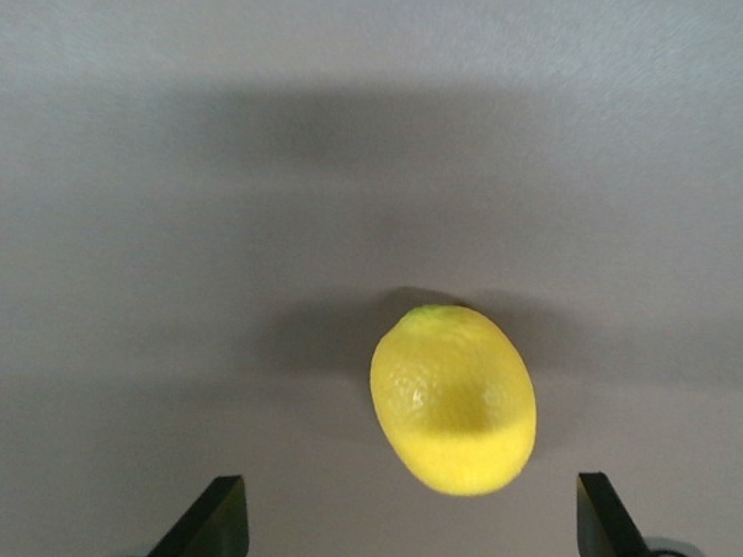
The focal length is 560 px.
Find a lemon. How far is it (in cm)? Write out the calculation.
Position in the image: (454, 419)
Edge pixels: (400, 318), (509, 482)
Apparent span = sqrt((509 - 400)^2 + (482 - 318)^2) = 197 px
Physical span ≈ 8.2 cm
Distance from the camera = focal length * physical span / apparent span = 560 * 8.2 / 197 = 23.3 cm
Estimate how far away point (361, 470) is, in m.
0.29
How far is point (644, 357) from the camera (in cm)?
26.7
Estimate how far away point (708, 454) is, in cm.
27.9
